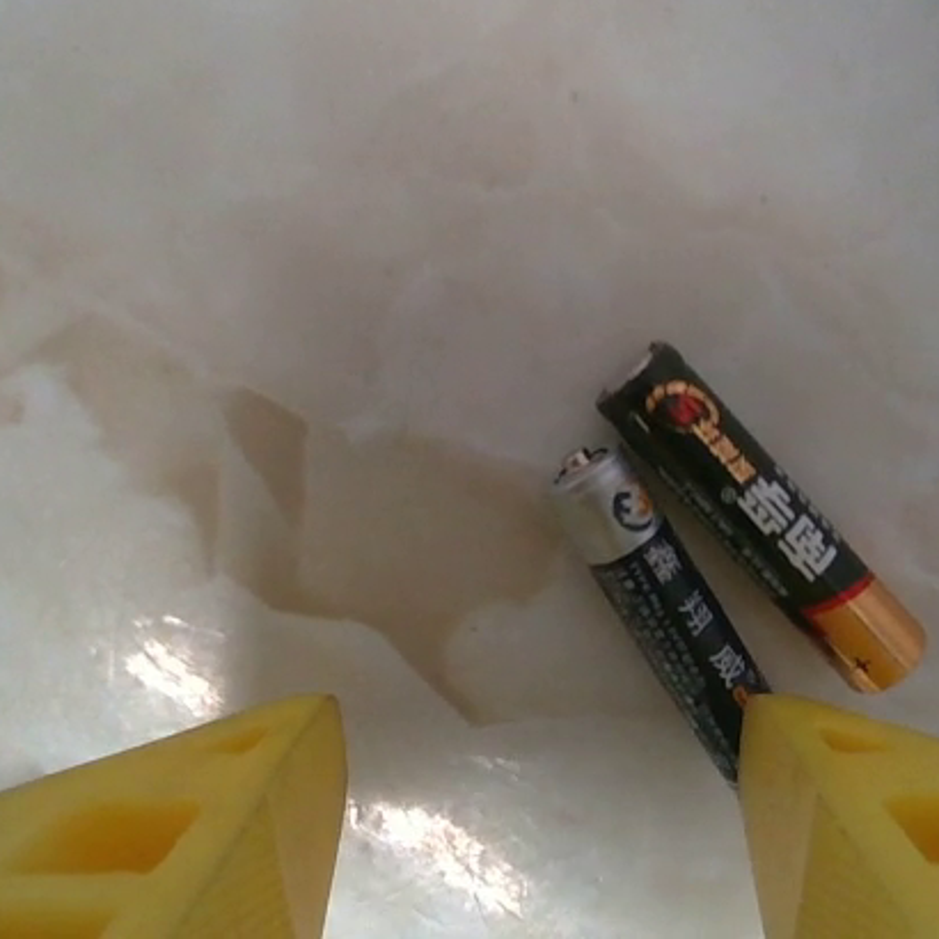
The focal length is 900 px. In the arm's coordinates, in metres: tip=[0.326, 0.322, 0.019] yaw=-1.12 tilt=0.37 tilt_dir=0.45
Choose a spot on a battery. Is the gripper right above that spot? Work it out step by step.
Battery: at (667, 413)
Spot straight below the gripper: (543, 701)
Error right in the image ≈ 0.012 m
Error up in the image ≈ 0.034 m
Image right, in the arm's axes = (cos(yaw), sin(yaw)) = (cos(-1.12), sin(-1.12)) = (0.436, -0.900)
Image up, in the arm's axes = (-sin(yaw), cos(yaw)) = (0.900, 0.436)
Move = error right × image right + error up × image up = 0.012 × (0.436, -0.900) + 0.034 × (0.900, 0.436) = (0.036, 0.004) m
New position = tip + move = (0.326, 0.322) + (0.036, 0.004) = (0.362, 0.326) m
Distance to move = √(0.036² + 0.004²) = 0.036 m
Lined up (within 0.02 m)? 0.036 ≥ 0.02, so no
